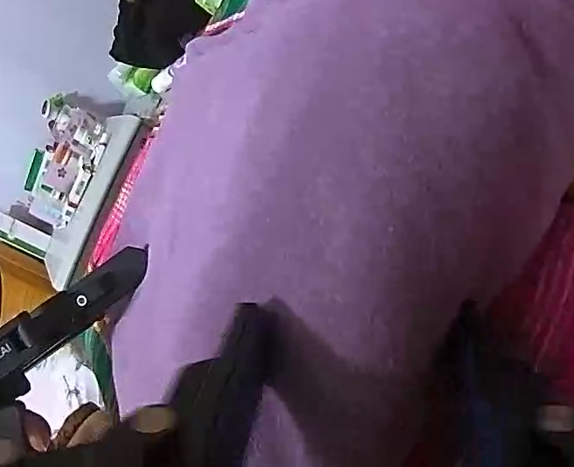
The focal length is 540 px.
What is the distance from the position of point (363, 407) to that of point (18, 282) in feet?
4.458

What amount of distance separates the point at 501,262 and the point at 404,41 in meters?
0.054

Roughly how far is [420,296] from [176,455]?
57mm

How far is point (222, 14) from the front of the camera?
416mm

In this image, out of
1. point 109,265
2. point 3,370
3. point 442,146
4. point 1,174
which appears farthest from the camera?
point 1,174

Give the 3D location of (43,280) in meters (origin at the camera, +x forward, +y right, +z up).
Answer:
(1.291, -0.634, -0.132)

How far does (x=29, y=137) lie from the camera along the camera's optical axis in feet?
4.603

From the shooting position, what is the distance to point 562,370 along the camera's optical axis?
0.102 m

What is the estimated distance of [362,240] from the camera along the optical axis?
11.1cm

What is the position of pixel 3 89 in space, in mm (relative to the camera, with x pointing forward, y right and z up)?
(1339, -822, 381)

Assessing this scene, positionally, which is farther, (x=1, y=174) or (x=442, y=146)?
(x=1, y=174)

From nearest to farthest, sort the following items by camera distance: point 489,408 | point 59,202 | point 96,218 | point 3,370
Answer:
point 489,408
point 3,370
point 96,218
point 59,202

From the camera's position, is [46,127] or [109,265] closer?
[109,265]

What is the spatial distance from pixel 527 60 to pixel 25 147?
5.066 feet

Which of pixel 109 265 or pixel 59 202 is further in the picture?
pixel 59 202

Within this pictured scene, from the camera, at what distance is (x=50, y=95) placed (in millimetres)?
1413

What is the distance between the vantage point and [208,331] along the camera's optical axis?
137 mm

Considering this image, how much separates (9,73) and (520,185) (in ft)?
5.120

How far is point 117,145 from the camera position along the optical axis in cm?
110.3

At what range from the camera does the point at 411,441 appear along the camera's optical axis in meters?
0.113

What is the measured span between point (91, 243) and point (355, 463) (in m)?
1.049

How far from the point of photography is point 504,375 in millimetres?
88

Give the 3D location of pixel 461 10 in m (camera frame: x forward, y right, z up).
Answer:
(0.105, 0.037, 0.048)
